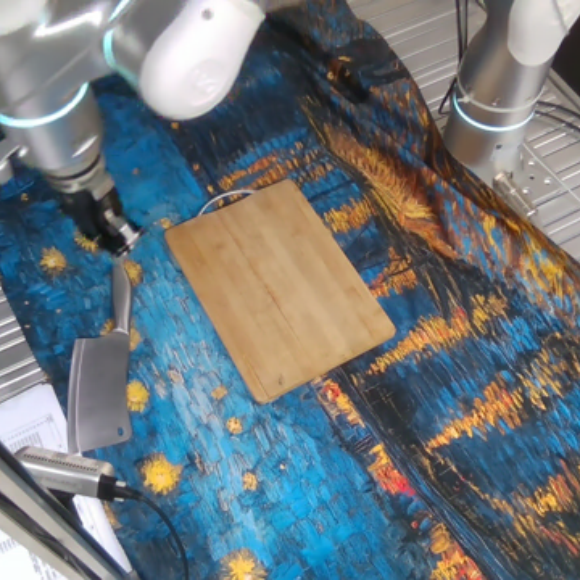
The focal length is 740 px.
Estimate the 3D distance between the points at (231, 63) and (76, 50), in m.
0.142
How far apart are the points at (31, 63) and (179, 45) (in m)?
0.144
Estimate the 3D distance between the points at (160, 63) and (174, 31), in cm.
3.0
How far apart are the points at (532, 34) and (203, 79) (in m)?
0.484
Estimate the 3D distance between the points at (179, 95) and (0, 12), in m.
0.159
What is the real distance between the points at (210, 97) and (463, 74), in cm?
51.7
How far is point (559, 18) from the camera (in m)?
0.938
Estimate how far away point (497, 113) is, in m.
1.079
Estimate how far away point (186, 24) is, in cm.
63.6
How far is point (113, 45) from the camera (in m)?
0.673
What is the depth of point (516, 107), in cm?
106.9
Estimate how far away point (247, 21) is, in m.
0.659
